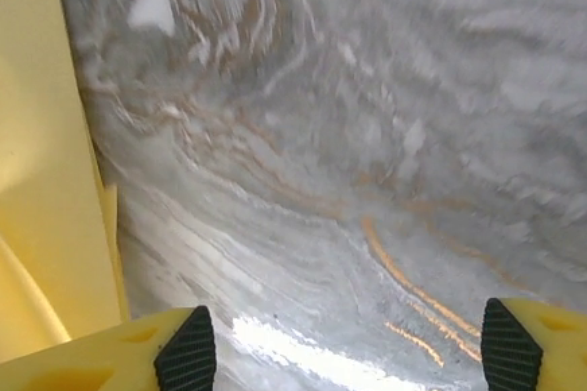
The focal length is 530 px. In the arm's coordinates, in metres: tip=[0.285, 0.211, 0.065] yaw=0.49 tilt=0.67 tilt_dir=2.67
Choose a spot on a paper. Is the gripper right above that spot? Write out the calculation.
Paper: at (14, 266)
Spot straight below the gripper: (427, 275)
Error right in the picture ≈ -0.167 m
Error up in the picture ≈ -0.006 m
Picture right, in the arm's axes = (cos(yaw), sin(yaw)) = (cos(0.49), sin(0.49)) = (0.882, 0.471)
Picture up, in the arm's axes = (-sin(yaw), cos(yaw)) = (-0.471, 0.882)
Move = error right × picture right + error up × picture up = -0.167 × (0.882, 0.471) + (-0.006) × (-0.471, 0.882) = (-0.144, -0.084) m
Target = tip + move = (0.285, 0.211) + (-0.144, -0.084) = (0.141, 0.127) m
Length of the move = √((-0.144)² + (-0.084)²) = 0.167 m
Lined up (within 0.02 m)? 0.167 ≥ 0.02, so no
